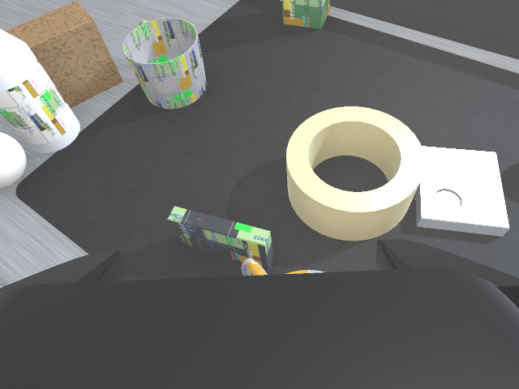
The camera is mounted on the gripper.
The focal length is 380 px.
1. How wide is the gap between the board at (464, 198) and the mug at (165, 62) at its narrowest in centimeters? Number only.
24.1
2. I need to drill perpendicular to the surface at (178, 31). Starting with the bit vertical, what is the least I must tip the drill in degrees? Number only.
88
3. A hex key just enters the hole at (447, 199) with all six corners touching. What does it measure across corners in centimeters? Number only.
2.3
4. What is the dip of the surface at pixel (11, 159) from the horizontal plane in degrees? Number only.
77
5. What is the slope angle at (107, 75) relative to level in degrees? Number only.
90
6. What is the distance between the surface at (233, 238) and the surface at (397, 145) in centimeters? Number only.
15.7
